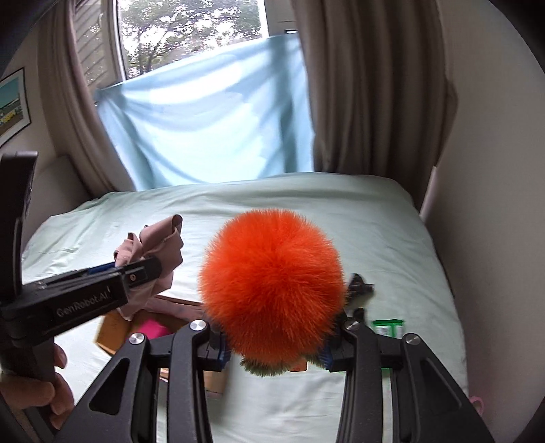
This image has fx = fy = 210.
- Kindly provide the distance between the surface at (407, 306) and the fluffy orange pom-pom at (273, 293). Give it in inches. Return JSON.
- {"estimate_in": 17.3}
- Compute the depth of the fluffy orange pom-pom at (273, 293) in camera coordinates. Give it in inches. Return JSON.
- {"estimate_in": 2.6}
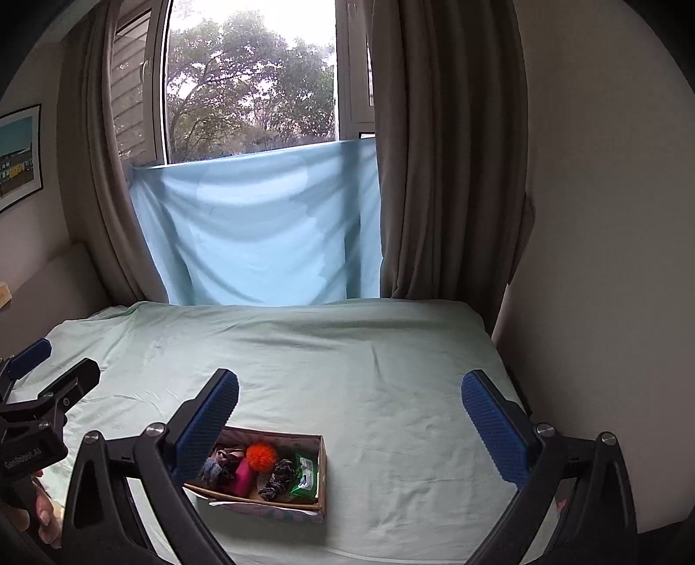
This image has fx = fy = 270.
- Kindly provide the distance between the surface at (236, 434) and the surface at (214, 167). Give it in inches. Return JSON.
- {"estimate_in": 38.0}
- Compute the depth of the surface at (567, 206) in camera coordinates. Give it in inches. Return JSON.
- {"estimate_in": 20.4}
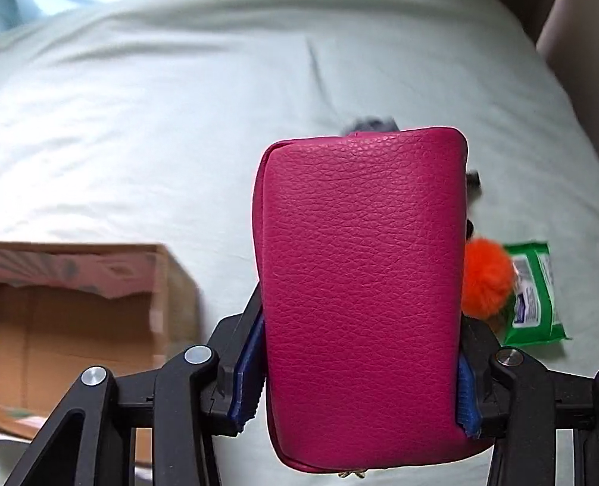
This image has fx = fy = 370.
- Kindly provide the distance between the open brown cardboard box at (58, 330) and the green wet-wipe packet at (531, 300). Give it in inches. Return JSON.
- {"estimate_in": 17.6}
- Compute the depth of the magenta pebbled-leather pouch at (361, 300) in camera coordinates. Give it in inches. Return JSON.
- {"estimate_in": 3.4}
